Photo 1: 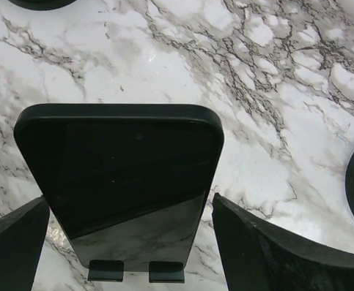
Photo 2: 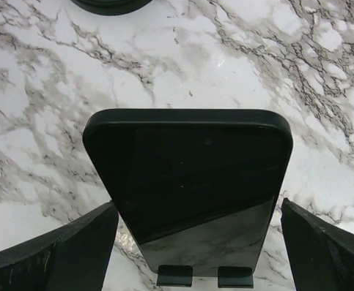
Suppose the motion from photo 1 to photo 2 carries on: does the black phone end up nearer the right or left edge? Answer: right
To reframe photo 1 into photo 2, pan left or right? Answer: left
